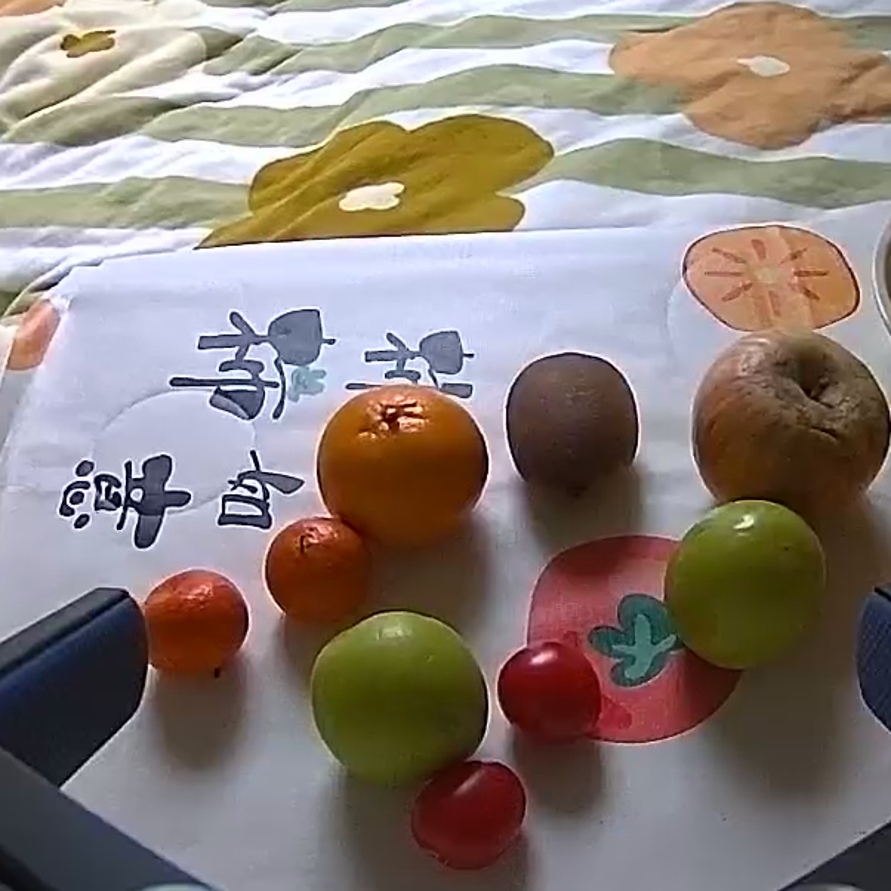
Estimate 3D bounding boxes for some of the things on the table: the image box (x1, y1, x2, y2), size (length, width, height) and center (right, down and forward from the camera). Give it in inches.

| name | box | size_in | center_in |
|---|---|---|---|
| red cherry tomato | [411, 759, 525, 870] | [1.3, 1.0, 0.9] | [0.3, 4.4, 12.3] |
| green fruit | [309, 611, 488, 786] | [1.9, 1.6, 1.8] | [-0.5, 3.2, 12.8] |
| red cherry tomato | [497, 641, 602, 742] | [1.1, 1.0, 0.9] | [1.3, 3.2, 13.3] |
| green fruit | [663, 500, 824, 669] | [1.8, 1.5, 1.9] | [3.7, 2.0, 13.5] |
| orange fruit | [141, 570, 250, 675] | [1.3, 1.1, 1.2] | [-3.2, 2.5, 14.2] |
| red yellow apple | [693, 332, 891, 515] | [2.5, 2.1, 2.4] | [4.7, 0.2, 14.7] |
| orange fruit | [317, 385, 488, 548] | [2.1, 1.8, 1.8] | [-0.6, 0.5, 15.3] |
| brown kiwi | [506, 352, 639, 496] | [1.9, 1.7, 1.3] | [1.9, -0.1, 16.0] |

